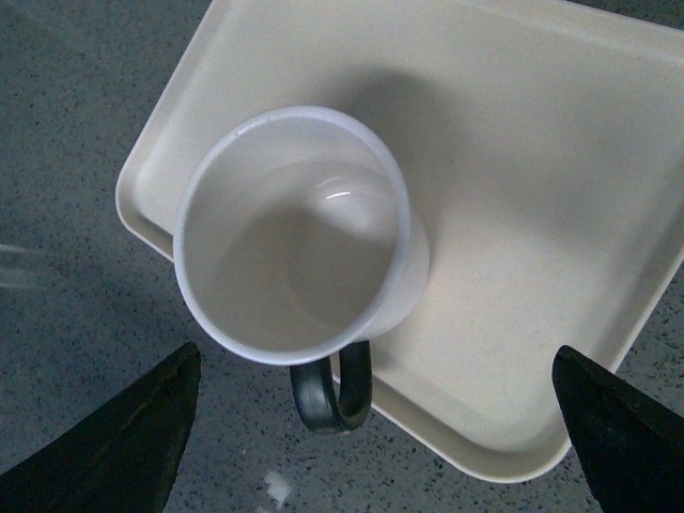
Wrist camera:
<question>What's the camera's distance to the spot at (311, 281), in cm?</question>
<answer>Approx. 23.6cm.</answer>
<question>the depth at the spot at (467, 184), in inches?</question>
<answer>Approx. 8.8in.</answer>
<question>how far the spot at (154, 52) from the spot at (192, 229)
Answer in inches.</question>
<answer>Approx. 8.7in.</answer>
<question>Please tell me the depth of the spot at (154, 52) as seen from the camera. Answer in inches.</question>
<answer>Approx. 12.5in.</answer>
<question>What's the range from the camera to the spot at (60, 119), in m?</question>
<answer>Approx. 0.339m.</answer>
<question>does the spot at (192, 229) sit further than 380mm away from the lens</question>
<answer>No.</answer>
